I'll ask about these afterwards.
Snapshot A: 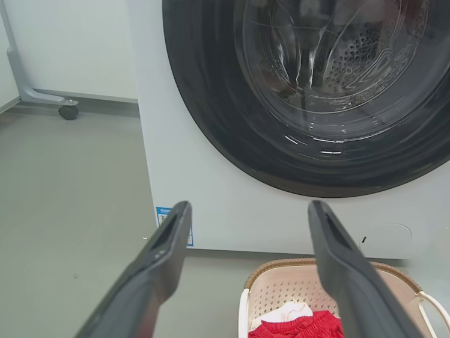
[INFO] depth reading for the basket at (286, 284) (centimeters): 48.7
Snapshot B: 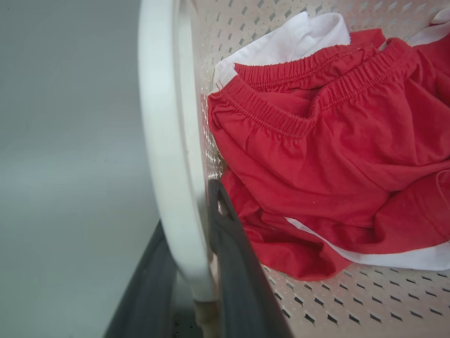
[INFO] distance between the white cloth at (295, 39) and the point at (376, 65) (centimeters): 6.1
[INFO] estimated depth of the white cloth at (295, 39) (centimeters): 18.8
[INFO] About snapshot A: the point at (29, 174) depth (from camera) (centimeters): 85.8
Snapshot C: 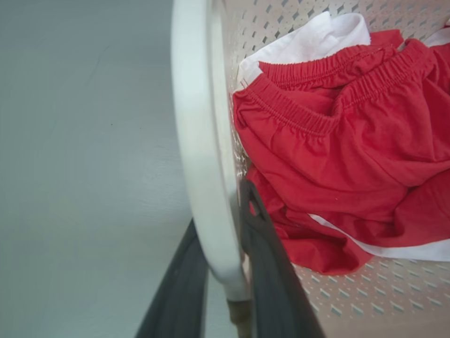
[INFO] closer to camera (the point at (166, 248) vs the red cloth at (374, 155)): red cloth at (374, 155)
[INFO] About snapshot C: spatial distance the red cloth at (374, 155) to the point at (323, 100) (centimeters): 5.6
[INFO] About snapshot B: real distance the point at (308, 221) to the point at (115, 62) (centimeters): 33.5
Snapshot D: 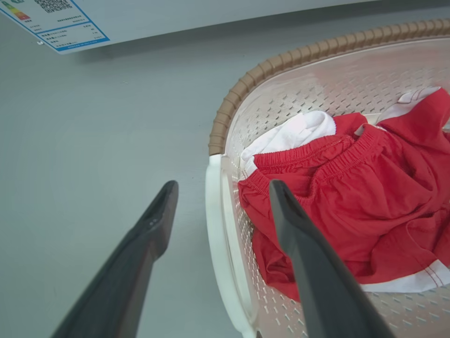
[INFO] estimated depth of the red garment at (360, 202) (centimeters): 22.6
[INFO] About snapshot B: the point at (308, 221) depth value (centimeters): 19.2
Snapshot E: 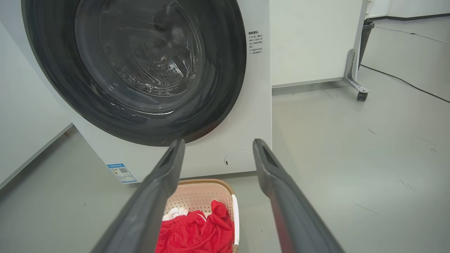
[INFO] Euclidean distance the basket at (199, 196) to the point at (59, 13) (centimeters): 54.5
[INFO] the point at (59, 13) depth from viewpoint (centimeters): 33.7
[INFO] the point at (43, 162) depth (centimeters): 105.1
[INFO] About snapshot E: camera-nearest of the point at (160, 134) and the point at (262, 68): point at (262, 68)
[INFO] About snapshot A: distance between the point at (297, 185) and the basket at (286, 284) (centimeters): 17.5
